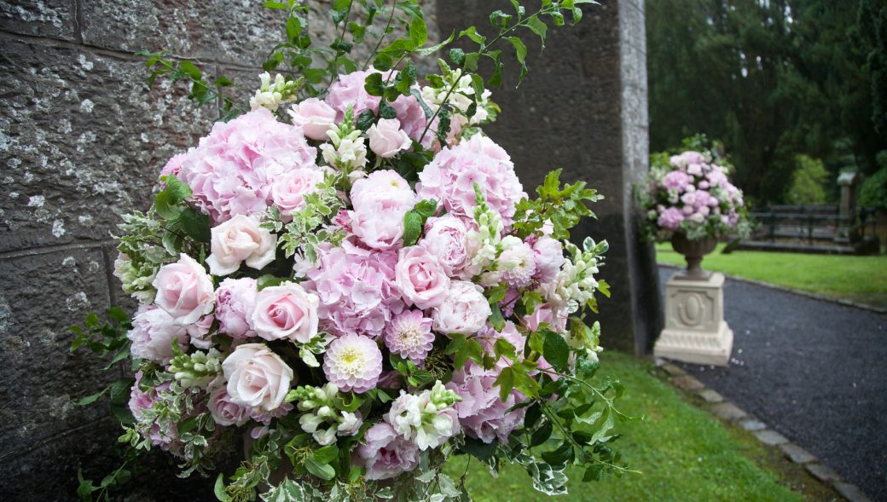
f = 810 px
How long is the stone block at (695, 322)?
483 mm
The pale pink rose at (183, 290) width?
80 mm
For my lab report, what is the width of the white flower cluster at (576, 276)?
61 mm
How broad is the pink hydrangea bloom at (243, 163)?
176 mm
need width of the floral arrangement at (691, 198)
646 mm
